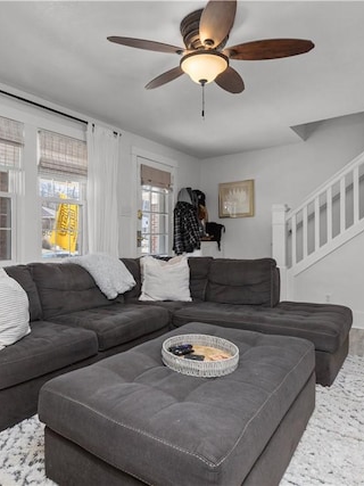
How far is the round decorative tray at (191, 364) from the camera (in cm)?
169.2
